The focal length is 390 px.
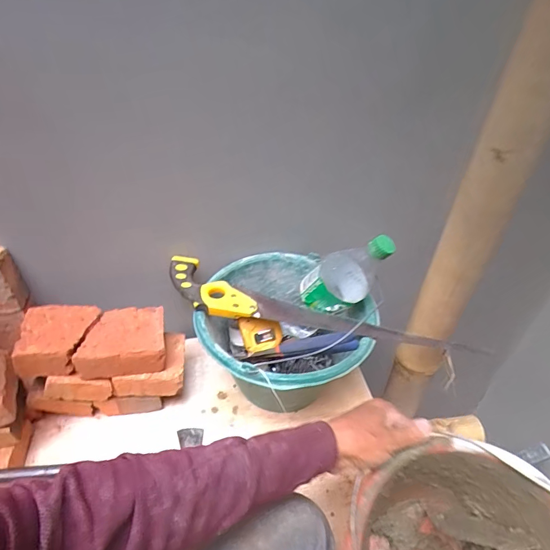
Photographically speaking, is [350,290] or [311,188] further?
[311,188]

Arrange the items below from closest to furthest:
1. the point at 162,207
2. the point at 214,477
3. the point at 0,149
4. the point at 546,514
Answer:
1. the point at 214,477
2. the point at 546,514
3. the point at 0,149
4. the point at 162,207

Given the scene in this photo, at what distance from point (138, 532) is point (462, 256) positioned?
1.503 feet

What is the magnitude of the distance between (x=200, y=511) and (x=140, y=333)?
321mm

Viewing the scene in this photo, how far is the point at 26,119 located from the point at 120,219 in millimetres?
187

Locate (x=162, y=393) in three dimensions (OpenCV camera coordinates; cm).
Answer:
(-18.0, 18.9, 61.5)

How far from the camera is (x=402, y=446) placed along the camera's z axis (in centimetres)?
40.8

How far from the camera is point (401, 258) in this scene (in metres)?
0.84

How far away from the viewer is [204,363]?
0.73 metres

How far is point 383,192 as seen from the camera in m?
0.71

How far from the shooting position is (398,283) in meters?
0.88

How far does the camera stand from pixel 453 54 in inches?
21.74

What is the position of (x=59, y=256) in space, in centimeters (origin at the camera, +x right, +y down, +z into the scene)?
(-36.6, -3.2, 65.3)

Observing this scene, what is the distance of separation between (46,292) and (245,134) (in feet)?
1.73

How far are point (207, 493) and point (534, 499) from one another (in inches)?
13.62

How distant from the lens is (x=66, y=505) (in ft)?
0.92

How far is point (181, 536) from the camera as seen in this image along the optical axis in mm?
318

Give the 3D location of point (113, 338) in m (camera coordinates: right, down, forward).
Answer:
(-0.238, 0.094, 0.568)

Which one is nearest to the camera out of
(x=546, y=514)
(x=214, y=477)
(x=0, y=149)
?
(x=214, y=477)

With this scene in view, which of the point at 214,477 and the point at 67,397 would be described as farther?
the point at 67,397

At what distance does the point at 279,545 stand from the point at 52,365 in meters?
0.38

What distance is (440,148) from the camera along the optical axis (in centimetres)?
67.7

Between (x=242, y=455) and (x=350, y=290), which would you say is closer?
(x=242, y=455)
